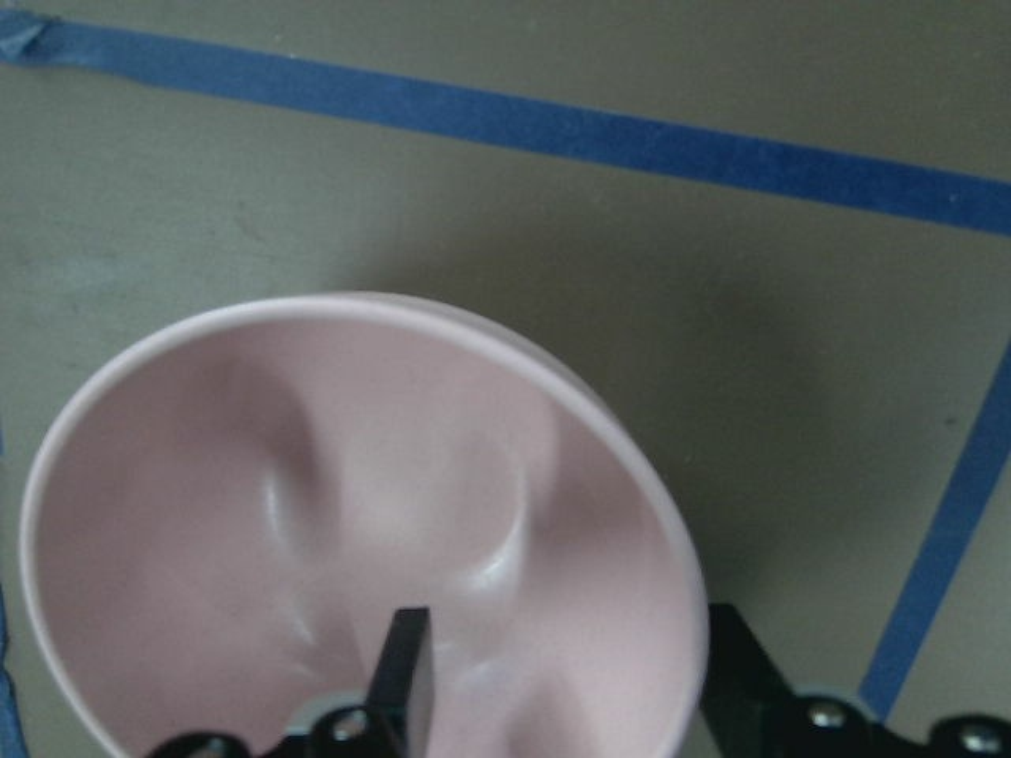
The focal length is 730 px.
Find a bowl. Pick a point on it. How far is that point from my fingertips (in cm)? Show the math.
Where the fingertips would meet: pixel (563, 645), depth ≈ 16.0 cm
Bowl: pixel (239, 476), depth ≈ 16.9 cm
Ahead = object depth - fingertip depth = 16.9 - 16.0 = 0.9 cm
Right of the fingertips ≈ -7.4 cm
Down from the fingertips ≈ -3.6 cm
Total distance = √(ahead² + right² + down²) = √(0.9² + (-7.4)² + (-3.6)²) = 8.3 cm
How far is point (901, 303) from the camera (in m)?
0.152
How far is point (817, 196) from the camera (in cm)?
14.6
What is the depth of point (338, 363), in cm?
16.5
